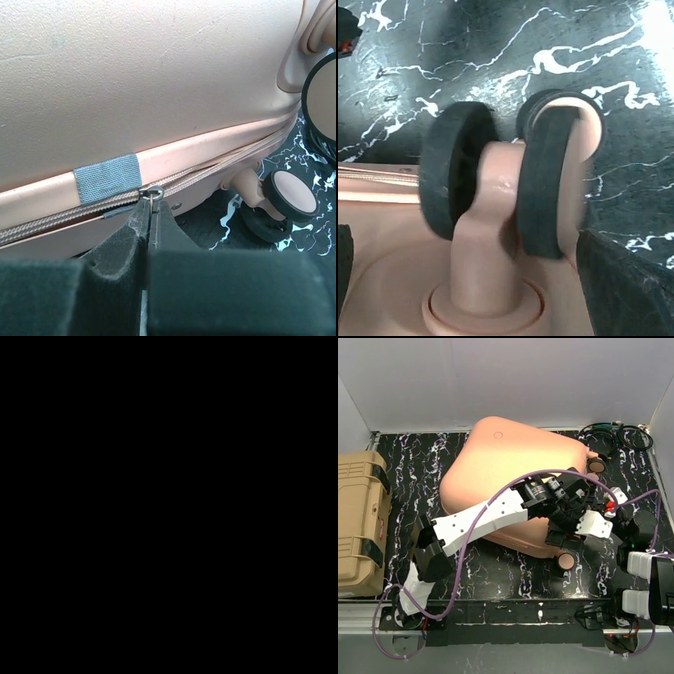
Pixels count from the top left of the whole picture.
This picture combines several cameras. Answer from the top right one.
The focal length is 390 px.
### Report the depth value at pixel (x=586, y=5). Reply in plain English.
About 11.5 inches.

### Judge whether the double caster wheel at pixel (x=500, y=182) lies more than 10 inches away from the camera. (Y/N)
N

### Estimate how far from the lens pixel (x=588, y=60) is. Reply in plain English.
About 11.8 inches from the camera.

### Where along the depth axis is pixel (x=388, y=229), counting from the camera? Reply in plain English.
Looks like 7.3 inches.

### Estimate depth: pixel (x=338, y=251). Reply in plain English.
Somewhere near 4.9 inches.

### Pixel (x=338, y=251) and the double caster wheel at pixel (x=500, y=182): distance? Reply in plain English.
2.3 inches or so.

### Roughly how far is pixel (x=588, y=60) from pixel (x=506, y=67) in the actual scene? Reply in plain English.
~2.4 inches

